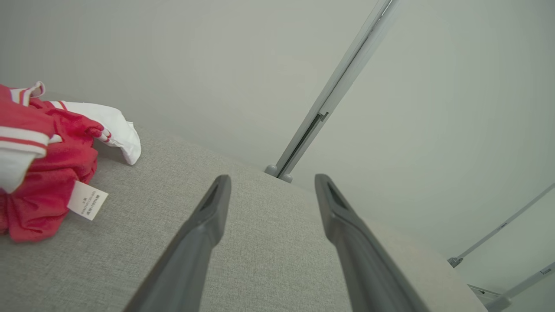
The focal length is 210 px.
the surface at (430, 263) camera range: 19.7 inches
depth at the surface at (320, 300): 9.8 inches
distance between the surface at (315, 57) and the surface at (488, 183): 32.8 inches
